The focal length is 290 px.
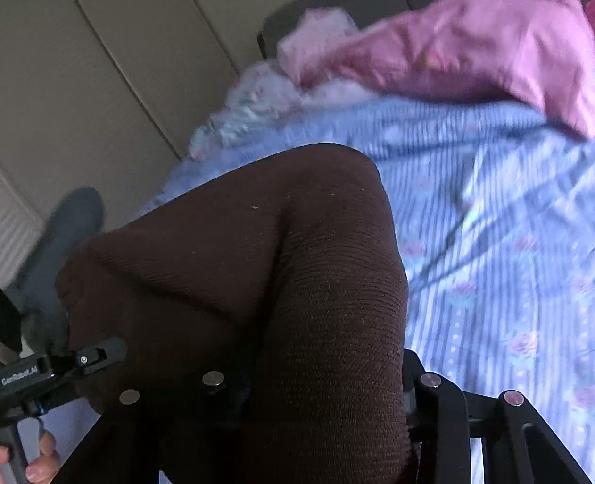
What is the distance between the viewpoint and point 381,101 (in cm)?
42.9

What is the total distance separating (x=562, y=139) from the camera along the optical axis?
215 mm

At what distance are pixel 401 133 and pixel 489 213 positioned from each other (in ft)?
0.556

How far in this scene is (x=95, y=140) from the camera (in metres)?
1.145

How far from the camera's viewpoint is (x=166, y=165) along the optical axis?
1.519 m

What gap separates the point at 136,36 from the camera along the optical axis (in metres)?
1.236

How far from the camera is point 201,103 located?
170.6cm

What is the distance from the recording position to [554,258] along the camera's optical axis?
16.6cm

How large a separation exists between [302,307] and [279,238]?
3.7 centimetres

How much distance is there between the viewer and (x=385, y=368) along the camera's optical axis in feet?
0.266

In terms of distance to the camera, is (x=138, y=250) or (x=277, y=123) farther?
(x=277, y=123)

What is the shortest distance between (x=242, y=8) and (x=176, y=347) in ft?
7.372

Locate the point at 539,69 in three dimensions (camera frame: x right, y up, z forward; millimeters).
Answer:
(304, 227, 227)

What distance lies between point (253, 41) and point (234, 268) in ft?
7.241

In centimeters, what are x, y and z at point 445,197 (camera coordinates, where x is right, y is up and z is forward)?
(14.5, 4.5, 25.9)

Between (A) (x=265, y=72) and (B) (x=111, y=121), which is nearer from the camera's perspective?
(A) (x=265, y=72)

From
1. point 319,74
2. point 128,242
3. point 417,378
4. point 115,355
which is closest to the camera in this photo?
point 417,378

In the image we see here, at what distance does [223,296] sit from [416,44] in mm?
472

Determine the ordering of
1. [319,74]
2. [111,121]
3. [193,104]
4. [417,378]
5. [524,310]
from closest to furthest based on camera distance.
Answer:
[417,378] → [524,310] → [319,74] → [111,121] → [193,104]

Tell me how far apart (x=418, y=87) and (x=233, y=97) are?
81.0cm

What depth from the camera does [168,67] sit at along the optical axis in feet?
4.830

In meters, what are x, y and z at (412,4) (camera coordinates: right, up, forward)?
(0.545, 1.202, 1.020)

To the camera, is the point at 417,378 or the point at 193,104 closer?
the point at 417,378
